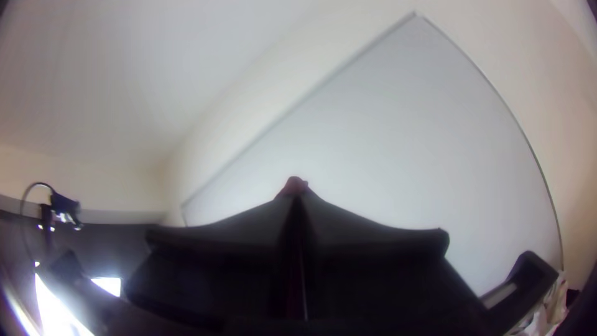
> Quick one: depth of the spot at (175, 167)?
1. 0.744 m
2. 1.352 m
2.
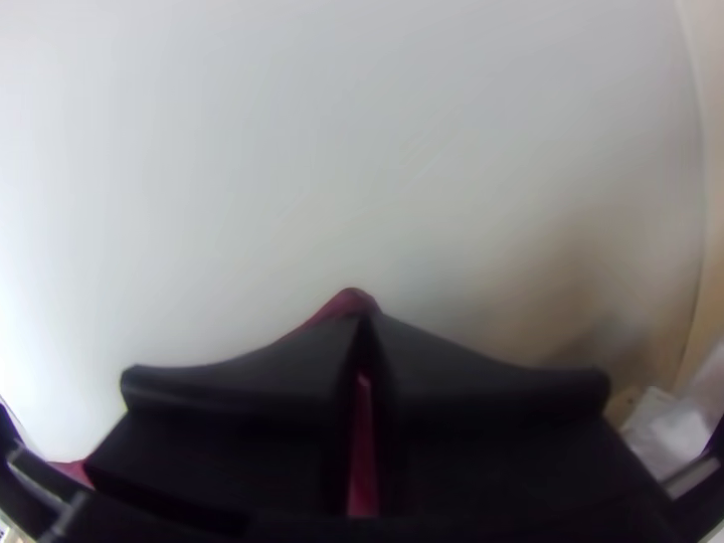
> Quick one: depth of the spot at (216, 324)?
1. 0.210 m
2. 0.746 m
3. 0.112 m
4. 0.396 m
4.
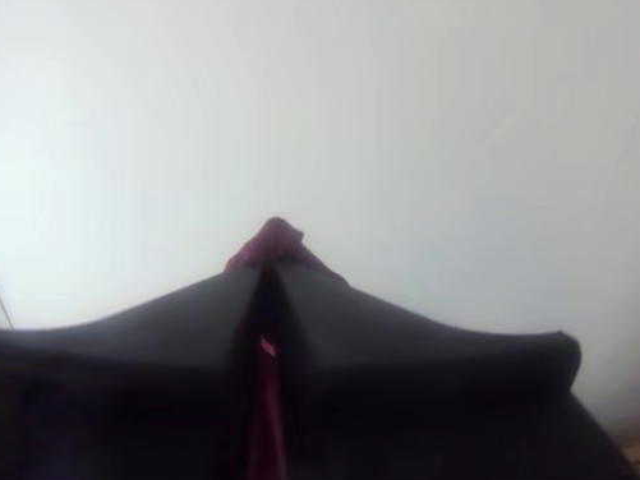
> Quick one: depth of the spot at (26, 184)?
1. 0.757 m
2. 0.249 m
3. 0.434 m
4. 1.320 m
1.
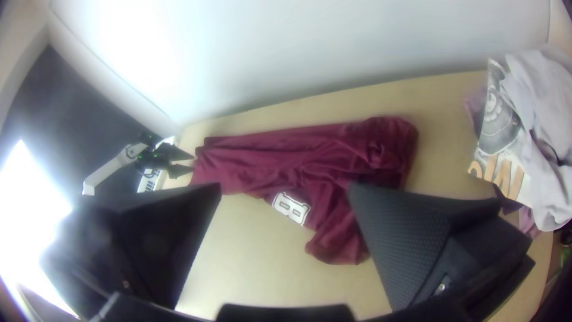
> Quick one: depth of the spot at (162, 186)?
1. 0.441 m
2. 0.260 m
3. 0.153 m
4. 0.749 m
4.
